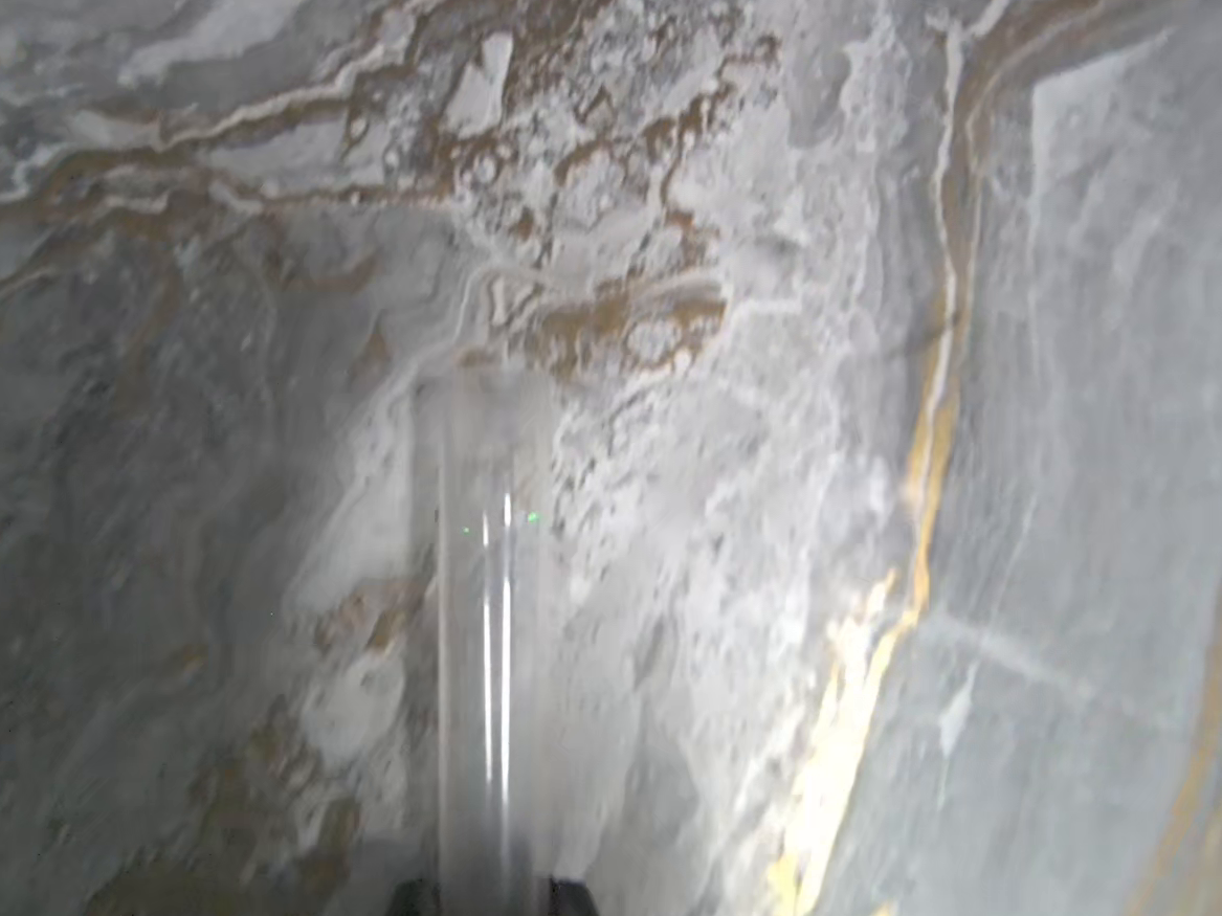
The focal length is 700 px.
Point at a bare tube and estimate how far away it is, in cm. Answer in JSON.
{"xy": [493, 408], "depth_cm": 10.2}
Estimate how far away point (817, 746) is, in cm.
9.9
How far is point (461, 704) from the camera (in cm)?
9.9
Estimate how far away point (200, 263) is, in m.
0.10
